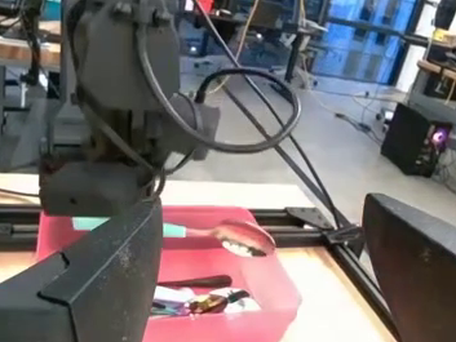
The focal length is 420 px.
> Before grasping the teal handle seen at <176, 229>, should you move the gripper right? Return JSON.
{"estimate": false}
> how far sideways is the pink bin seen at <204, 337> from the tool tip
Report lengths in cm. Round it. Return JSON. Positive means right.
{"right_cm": -4}
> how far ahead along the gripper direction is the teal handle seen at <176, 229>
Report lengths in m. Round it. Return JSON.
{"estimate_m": 0.37}
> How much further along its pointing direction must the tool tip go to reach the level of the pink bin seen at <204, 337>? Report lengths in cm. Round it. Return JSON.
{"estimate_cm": 21}
